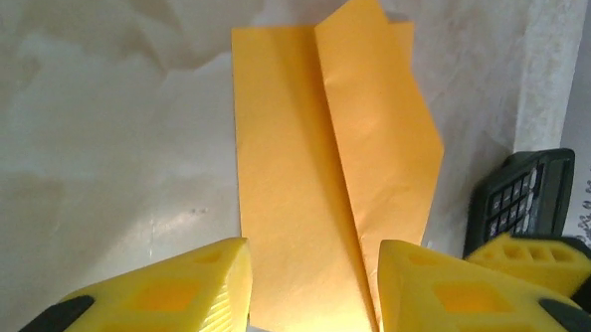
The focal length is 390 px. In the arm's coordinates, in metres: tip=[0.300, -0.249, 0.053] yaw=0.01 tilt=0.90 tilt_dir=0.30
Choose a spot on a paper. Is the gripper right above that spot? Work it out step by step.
Paper: pixel (312, 293)
Going straight down, the gripper lands at: (218, 210)
Offset right in the image ≈ 0.044 m
Offset up in the image ≈ -0.055 m
Image right, in the arm's axes = (cos(yaw), sin(yaw)) = (cos(0.01), sin(0.01)) = (1.000, 0.010)
Image up, in the arm's axes = (-sin(yaw), cos(yaw)) = (-0.010, 1.000)
Move = offset right × image right + offset up × image up = 0.044 × (1.000, 0.010) + (-0.055) × (-0.010, 1.000) = (0.045, -0.055) m
New position = tip + move = (0.300, -0.249) + (0.045, -0.055) = (0.345, -0.304) m
Length of the move = √(0.045² + (-0.055)²) = 0.071 m
Lined up (within 0.02 m)? 0.071 ≥ 0.02, so no
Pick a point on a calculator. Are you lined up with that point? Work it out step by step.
Calculator: pixel (522, 199)
Going straight down, the gripper lands at: (218, 210)
Offset right in the image ≈ 0.283 m
Offset up in the image ≈ -0.088 m, ignoring height (the point only appears above the landing spot because of the viewpoint)
Image right, in the arm's axes = (cos(yaw), sin(yaw)) = (cos(0.01), sin(0.01)) = (1.000, 0.010)
Image up, in the arm's axes = (-sin(yaw), cos(yaw)) = (-0.010, 1.000)
Move = offset right × image right + offset up × image up = 0.283 × (1.000, 0.010) + (-0.088) × (-0.010, 1.000) = (0.284, -0.085) m
New position = tip + move = (0.300, -0.249) + (0.284, -0.085) = (0.584, -0.334) m
Length of the move = √(0.284² + (-0.085)²) = 0.296 m
Lined up (within 0.02 m)? 0.296 ≥ 0.02, so no
